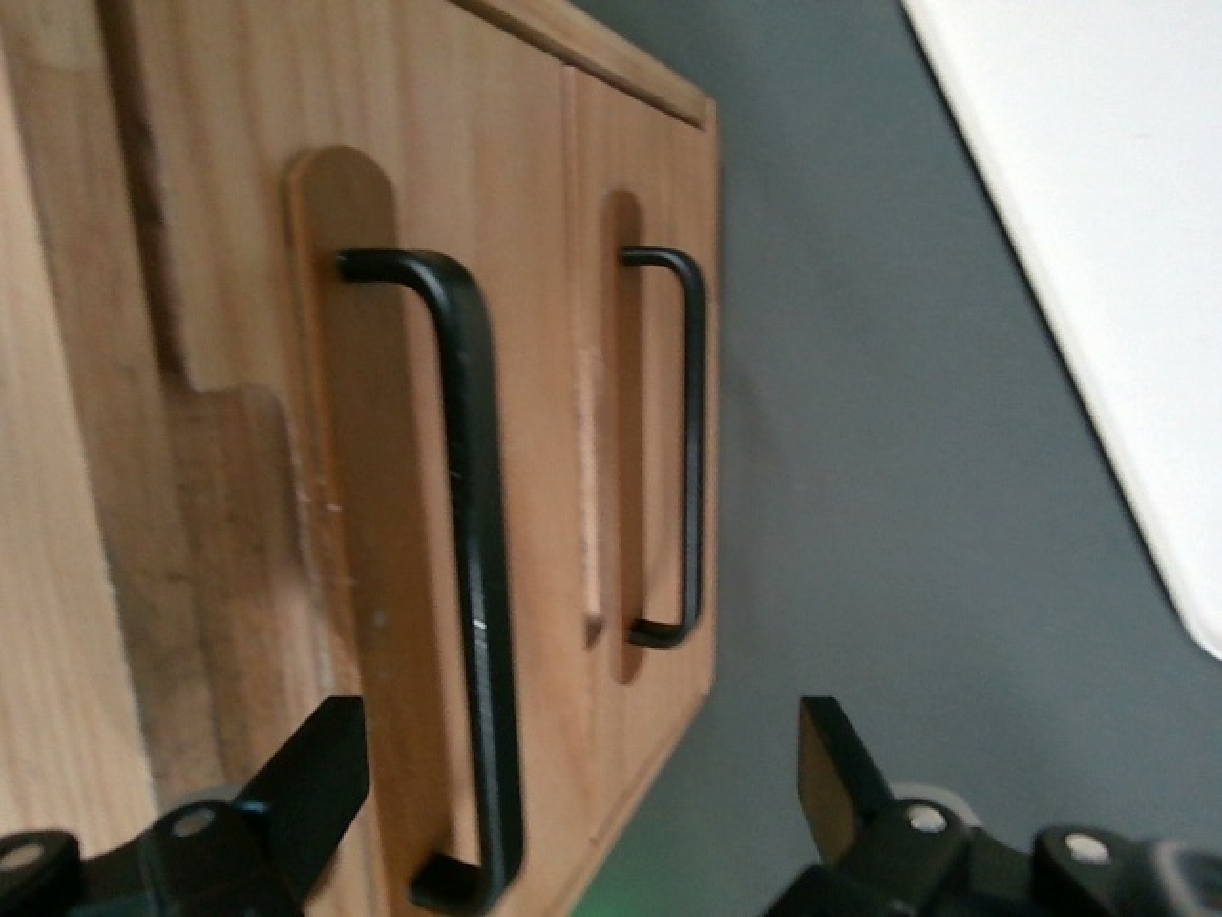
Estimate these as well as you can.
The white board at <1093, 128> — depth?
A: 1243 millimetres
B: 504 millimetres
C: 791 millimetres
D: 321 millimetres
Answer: D
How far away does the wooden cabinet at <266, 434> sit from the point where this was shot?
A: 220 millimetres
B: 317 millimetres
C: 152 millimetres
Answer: C
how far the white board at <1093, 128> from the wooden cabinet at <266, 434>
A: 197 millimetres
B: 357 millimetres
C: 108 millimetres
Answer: B
